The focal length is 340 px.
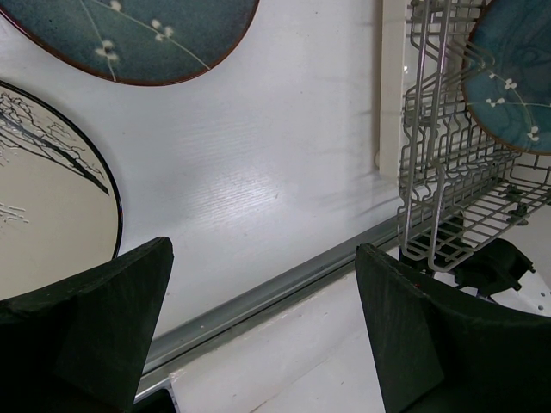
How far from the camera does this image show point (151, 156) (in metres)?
0.301

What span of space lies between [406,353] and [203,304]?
0.322 m

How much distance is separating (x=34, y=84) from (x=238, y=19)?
0.544 ft

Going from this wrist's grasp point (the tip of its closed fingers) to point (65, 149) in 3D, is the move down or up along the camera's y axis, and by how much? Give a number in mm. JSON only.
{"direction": "up", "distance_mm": 61}

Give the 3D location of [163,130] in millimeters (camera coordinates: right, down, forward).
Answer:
(-100, -70, 300)

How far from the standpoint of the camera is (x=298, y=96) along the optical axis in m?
0.373

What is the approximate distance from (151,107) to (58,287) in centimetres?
23.2

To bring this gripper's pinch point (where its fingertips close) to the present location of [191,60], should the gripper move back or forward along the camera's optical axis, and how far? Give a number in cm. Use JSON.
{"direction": "forward", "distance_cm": 12.8}

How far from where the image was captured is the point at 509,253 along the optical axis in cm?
52.8

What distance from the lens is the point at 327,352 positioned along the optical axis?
551 mm

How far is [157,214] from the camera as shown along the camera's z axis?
1.051ft

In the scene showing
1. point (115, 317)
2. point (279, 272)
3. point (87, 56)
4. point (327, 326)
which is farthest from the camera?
point (327, 326)

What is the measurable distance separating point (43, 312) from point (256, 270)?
1.148 ft

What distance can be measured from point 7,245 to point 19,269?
0.022 m

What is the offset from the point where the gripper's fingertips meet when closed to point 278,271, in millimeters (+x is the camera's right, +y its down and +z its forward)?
(10, 63, 286)

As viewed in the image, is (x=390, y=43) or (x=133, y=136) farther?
(x=390, y=43)

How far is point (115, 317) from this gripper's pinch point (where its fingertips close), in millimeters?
67

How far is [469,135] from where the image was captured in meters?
0.512

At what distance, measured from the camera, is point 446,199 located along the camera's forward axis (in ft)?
1.963

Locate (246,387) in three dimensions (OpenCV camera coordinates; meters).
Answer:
(-0.040, 0.243, 0.459)

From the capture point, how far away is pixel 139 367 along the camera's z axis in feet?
0.384

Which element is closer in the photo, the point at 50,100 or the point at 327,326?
the point at 50,100

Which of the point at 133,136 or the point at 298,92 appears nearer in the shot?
the point at 133,136

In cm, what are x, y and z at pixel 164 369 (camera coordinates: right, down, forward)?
(-12.6, 18.1, 37.9)

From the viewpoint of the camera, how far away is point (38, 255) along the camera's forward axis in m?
0.265

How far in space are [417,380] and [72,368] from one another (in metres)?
0.084

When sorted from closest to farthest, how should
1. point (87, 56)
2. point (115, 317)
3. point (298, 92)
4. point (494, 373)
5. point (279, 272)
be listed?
point (494, 373), point (115, 317), point (87, 56), point (298, 92), point (279, 272)
